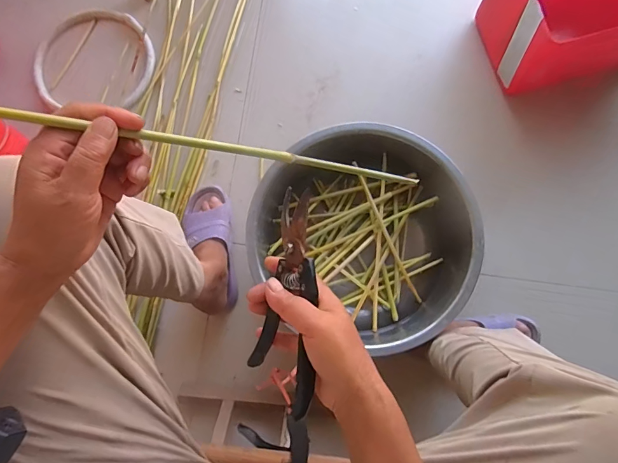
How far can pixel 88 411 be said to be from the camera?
1.155 ft

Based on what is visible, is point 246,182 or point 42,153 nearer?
point 42,153

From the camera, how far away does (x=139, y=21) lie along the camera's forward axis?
87.1cm

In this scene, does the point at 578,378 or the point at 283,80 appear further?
the point at 283,80

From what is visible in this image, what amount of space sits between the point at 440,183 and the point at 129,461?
24.80 inches

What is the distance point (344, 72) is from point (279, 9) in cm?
20.6

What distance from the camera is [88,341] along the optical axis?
35.2cm

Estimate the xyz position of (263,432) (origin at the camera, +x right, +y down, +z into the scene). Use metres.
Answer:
(-0.082, 0.362, 0.712)

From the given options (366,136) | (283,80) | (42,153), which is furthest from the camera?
(283,80)

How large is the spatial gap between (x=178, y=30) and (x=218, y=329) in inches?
26.18

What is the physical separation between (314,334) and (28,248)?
0.207 metres

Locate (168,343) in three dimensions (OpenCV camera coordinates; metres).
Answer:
(-0.275, 0.220, 0.773)

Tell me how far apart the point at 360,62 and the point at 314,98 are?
15.1 cm

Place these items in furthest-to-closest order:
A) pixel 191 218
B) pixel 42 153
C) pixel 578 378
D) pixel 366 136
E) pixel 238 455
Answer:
pixel 191 218
pixel 366 136
pixel 238 455
pixel 578 378
pixel 42 153

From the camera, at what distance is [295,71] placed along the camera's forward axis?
2.914 ft

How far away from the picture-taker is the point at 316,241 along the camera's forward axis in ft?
2.468

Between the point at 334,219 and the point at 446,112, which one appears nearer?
the point at 334,219

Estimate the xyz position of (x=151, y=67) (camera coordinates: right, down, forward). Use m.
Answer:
(-0.348, -0.362, 0.868)

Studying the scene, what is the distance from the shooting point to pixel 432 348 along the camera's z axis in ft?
2.015

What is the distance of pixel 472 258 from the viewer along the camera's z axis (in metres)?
0.645

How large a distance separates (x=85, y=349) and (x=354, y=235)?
50.3 centimetres

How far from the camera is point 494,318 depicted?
0.725 metres

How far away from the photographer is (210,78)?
2.811 feet
